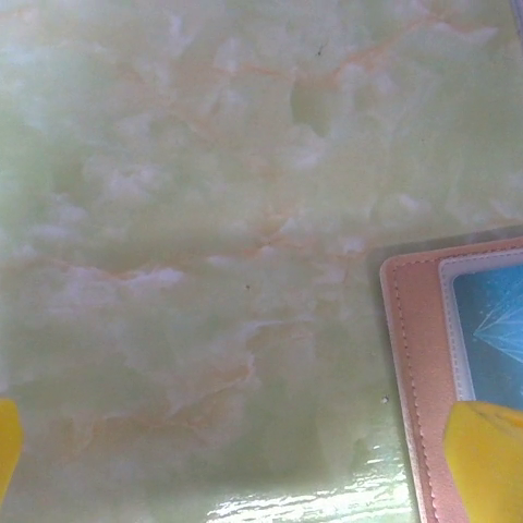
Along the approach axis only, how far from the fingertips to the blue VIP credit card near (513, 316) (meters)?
The forward distance from the fingertips along the gripper's axis to the blue VIP credit card near (513, 316) is 0.035 m.
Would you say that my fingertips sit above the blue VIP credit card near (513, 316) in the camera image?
No.
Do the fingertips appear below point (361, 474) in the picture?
No.
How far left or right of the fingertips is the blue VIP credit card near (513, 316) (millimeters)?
Measured sideways from the fingers, the position of the blue VIP credit card near (513, 316) is 83 mm right.
